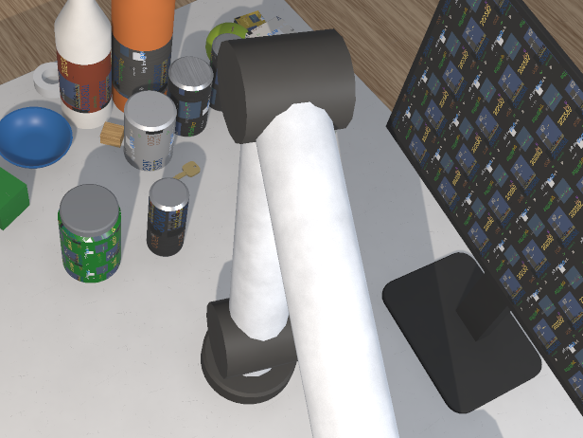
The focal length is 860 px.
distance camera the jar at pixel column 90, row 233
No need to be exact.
109 centimetres
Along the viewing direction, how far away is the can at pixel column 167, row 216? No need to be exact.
115 centimetres
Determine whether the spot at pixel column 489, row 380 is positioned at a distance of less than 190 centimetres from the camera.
yep
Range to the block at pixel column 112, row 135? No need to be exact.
132 centimetres
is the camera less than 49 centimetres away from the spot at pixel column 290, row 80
nope
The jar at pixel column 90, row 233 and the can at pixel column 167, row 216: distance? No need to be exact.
11 centimetres
